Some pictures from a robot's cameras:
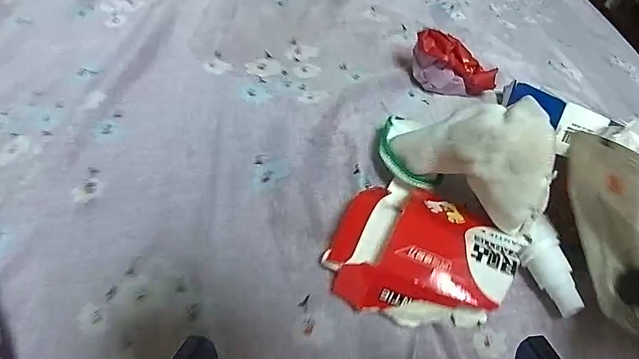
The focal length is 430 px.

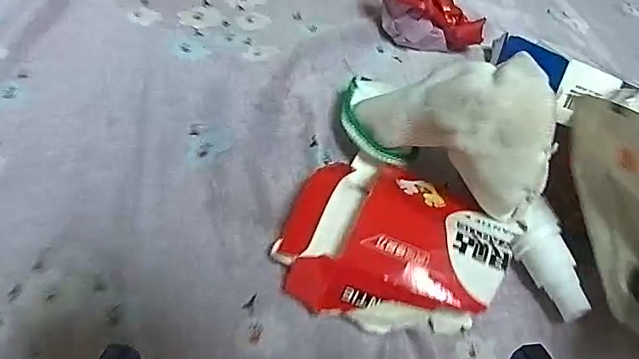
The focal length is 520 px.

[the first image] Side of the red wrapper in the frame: right.
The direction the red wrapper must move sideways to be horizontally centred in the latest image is left.
